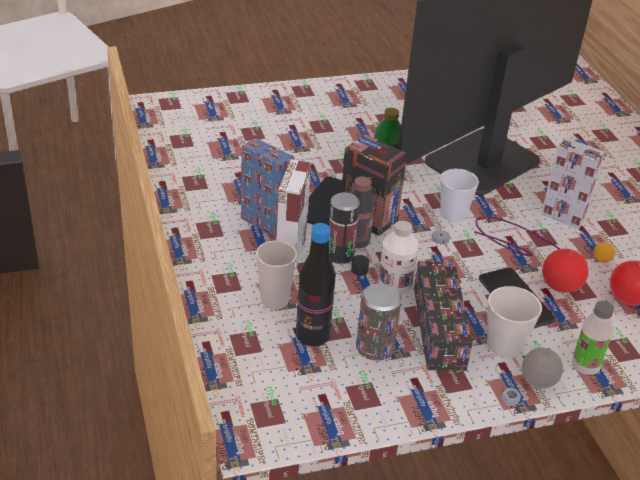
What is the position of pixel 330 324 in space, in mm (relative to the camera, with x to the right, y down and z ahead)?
(18, 143, 1649)

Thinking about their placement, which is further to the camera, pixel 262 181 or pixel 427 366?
pixel 262 181

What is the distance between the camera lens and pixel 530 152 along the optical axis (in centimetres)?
214.9

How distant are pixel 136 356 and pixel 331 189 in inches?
37.24

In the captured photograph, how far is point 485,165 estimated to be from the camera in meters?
2.084

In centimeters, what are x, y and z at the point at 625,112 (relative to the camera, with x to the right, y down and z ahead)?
(73.0, -30.5, 232.9)

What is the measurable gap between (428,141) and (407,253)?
1.017 ft

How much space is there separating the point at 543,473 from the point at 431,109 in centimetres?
122.2

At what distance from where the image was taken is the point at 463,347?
1.596 m

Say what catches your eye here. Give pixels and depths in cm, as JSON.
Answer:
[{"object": "box", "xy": [294, 205], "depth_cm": 171.6}, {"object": "cup", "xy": [456, 193], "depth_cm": 189.6}]

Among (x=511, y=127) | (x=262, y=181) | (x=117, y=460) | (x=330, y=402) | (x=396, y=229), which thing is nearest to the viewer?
(x=330, y=402)

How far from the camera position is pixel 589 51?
98.40 inches

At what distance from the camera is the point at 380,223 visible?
1881 mm

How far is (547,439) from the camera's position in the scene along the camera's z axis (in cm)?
272.3

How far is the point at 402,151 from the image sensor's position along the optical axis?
6.047ft

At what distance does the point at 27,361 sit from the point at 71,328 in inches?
6.86

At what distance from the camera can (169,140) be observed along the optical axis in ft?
6.956

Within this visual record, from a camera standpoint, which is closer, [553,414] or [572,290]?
[553,414]
